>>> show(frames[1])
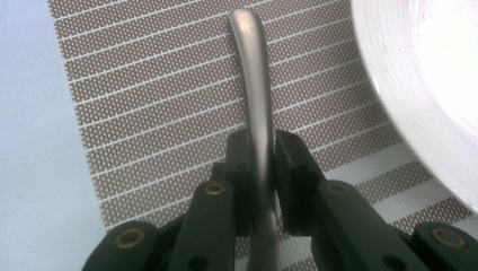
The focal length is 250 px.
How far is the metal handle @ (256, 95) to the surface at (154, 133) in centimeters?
5.6 centimeters
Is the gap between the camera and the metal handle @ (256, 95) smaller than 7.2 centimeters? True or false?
false
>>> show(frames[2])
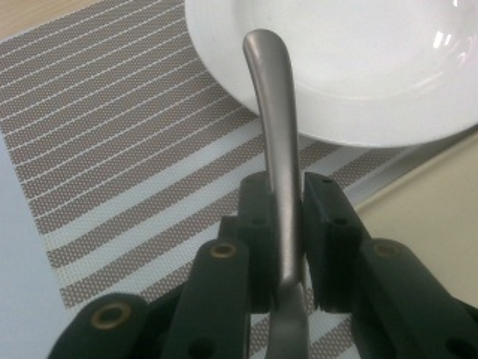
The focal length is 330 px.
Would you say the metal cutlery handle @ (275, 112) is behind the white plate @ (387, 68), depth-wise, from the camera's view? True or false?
false
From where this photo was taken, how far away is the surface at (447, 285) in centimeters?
16.1 centimeters
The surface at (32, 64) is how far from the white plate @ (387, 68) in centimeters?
24.1 centimeters
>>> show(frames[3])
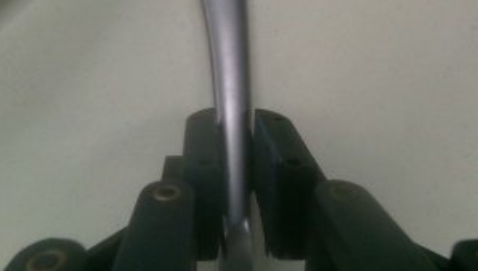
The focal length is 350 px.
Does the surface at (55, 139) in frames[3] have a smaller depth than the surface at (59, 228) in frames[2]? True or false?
true
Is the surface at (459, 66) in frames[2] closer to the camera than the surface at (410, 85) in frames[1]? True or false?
false
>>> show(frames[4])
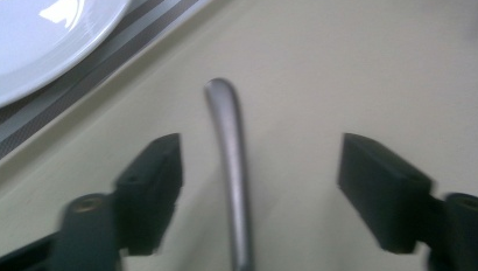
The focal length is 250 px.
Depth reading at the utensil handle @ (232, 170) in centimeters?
14.2 centimeters
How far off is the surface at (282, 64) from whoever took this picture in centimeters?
17.1 centimeters
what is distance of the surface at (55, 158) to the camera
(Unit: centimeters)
13.9 centimeters
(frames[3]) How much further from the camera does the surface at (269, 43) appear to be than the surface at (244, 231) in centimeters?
3.1 centimeters
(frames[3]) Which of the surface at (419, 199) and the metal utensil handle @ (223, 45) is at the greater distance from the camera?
the surface at (419, 199)
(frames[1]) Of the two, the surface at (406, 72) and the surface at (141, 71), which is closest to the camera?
the surface at (406, 72)
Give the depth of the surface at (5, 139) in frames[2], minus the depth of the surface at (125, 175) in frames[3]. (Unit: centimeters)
9.7 centimeters
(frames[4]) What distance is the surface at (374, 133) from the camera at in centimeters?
15.5 centimeters
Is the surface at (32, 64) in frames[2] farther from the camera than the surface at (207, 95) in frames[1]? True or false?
true
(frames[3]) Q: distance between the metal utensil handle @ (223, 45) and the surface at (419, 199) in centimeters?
8.4 centimeters
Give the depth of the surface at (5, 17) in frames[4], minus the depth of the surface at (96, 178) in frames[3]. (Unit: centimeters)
6.4 centimeters
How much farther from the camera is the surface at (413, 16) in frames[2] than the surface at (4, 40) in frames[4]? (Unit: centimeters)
4.7 centimeters
